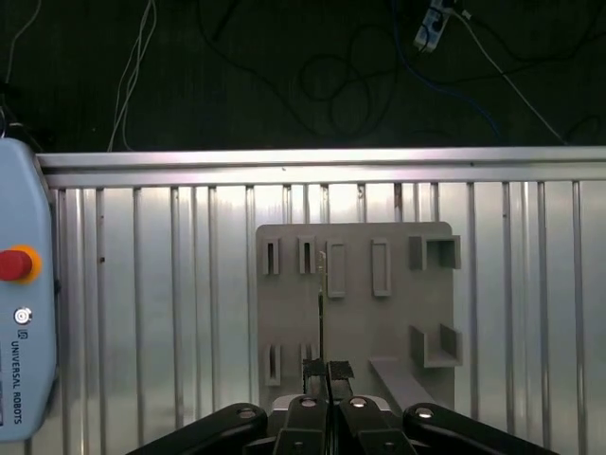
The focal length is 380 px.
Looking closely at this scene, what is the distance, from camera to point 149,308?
1.296 ft

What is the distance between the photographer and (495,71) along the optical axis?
1237 mm

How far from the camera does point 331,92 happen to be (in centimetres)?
122.4

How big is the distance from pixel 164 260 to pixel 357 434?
34.0 cm

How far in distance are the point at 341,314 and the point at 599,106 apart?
54.40 inches

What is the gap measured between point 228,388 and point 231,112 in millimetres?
1000

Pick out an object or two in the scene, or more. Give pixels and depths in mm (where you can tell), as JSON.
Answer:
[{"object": "grey fixture plate", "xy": [354, 317], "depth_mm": 394}, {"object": "ram", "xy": [322, 301]}, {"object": "teach pendant", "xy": [24, 284], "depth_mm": 358}]

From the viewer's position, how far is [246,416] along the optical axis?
0.108 meters

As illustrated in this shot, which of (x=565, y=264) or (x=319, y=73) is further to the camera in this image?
(x=319, y=73)

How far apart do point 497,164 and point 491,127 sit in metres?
0.968

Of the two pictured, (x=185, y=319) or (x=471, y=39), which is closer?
(x=185, y=319)

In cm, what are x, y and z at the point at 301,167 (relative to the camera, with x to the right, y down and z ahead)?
(0.0, -7.0, 40.2)

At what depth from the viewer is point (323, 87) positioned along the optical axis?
122.3 cm

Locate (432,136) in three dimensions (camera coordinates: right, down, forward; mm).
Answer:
(430, -316, 1229)

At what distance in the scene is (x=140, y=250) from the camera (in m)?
0.396

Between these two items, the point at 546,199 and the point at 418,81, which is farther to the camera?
the point at 418,81

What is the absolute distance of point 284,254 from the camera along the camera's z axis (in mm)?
392

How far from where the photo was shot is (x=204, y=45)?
48.14 inches
